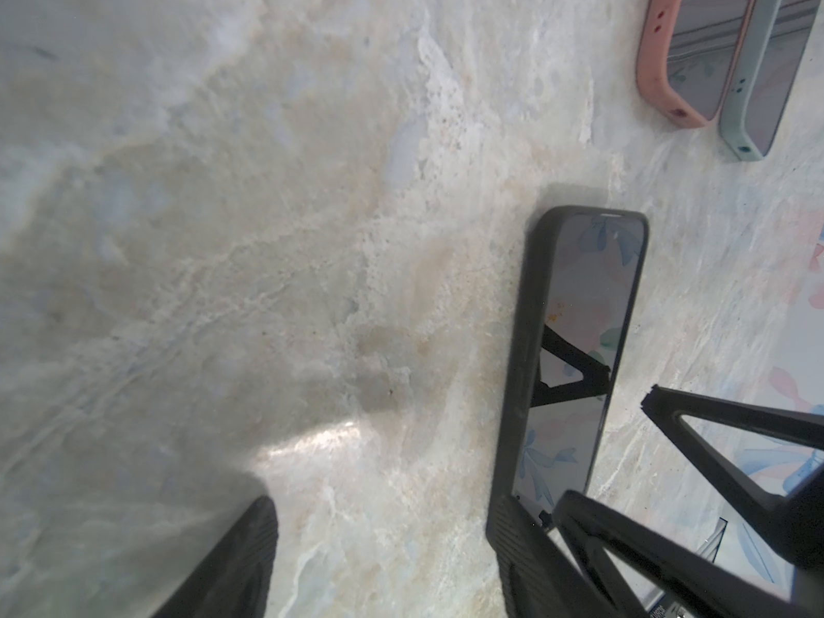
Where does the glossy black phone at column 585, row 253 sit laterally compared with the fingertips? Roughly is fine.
8 centimetres to the right

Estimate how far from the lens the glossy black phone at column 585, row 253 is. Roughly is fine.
about 13 centimetres

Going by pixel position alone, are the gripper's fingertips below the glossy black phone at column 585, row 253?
yes

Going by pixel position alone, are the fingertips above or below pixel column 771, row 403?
below

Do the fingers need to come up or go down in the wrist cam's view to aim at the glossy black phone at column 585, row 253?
up

